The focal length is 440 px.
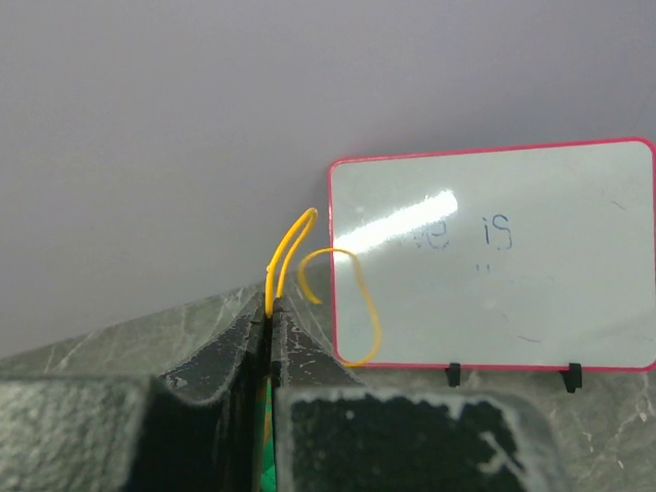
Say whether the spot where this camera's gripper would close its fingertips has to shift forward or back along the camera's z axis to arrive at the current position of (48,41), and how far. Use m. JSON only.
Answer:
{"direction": "forward", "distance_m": 0.267}

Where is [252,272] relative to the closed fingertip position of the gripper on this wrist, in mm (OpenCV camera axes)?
(-112, 26, 604)

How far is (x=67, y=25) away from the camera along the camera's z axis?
411mm

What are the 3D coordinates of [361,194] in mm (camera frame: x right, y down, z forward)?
(46, -74, 642)

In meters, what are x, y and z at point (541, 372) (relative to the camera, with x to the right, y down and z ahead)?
(0.297, 0.177, 0.641)

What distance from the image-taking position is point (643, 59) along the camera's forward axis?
0.68m

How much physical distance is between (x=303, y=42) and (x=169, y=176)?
24.0 cm

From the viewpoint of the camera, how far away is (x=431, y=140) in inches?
26.58

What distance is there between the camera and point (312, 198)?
0.68m

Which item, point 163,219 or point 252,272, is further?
point 252,272

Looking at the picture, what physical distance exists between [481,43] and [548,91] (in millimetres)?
163

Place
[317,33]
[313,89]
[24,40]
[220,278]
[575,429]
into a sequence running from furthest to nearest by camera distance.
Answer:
[220,278]
[575,429]
[313,89]
[317,33]
[24,40]

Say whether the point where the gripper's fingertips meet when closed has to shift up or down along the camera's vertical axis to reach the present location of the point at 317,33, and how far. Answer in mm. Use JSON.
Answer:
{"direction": "up", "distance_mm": 261}

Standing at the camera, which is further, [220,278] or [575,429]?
[220,278]

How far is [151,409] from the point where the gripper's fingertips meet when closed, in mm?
116

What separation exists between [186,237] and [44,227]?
7.47 inches

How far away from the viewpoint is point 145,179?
1.850 feet

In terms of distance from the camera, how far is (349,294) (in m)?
0.65

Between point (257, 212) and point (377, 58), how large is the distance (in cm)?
27.1

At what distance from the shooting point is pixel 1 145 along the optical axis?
46.9 cm

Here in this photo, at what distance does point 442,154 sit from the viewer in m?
0.62

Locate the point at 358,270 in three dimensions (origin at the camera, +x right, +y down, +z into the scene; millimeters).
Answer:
(42, 35, 645)

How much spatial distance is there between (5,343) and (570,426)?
2.812ft

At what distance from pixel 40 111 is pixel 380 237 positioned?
0.45 metres

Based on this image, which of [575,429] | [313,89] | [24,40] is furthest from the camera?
[575,429]

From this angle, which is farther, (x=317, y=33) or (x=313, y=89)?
(x=313, y=89)

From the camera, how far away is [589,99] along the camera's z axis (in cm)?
71.3
